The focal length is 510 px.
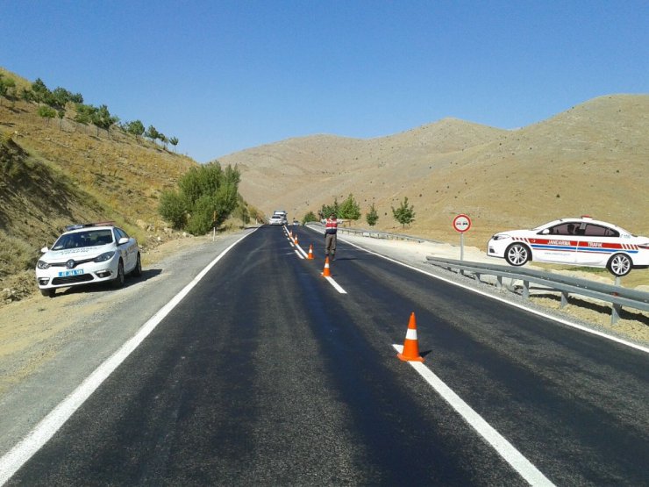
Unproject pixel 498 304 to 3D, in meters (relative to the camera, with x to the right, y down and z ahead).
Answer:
(3.71, 1.29, 10.80)

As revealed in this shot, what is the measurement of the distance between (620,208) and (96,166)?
209 feet

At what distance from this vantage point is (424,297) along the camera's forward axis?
11289 millimetres

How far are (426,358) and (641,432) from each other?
98.3 inches

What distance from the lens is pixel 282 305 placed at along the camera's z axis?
980 centimetres

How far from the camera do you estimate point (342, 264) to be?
18.9 metres

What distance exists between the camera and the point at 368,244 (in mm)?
34406

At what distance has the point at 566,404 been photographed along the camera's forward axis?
15.8ft

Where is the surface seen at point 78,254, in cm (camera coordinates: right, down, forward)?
(-584, 25, 1205)

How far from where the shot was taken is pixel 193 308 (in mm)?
9328

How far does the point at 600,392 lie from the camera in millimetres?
5184

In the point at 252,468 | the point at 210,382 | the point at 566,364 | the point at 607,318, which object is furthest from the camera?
the point at 607,318

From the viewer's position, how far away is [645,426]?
435 centimetres

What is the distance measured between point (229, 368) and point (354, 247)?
24628 millimetres

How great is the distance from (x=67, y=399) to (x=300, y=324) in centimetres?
392

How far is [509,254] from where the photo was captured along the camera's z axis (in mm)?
18125

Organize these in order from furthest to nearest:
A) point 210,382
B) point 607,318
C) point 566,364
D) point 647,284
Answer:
1. point 647,284
2. point 607,318
3. point 566,364
4. point 210,382

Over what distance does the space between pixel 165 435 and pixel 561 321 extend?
741 cm

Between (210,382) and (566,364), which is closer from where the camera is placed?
(210,382)

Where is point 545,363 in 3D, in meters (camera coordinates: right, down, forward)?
(2.70, 1.47, 6.19)

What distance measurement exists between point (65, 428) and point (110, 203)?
33175 mm

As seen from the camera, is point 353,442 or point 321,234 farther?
point 321,234

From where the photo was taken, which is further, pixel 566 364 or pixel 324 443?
pixel 566 364
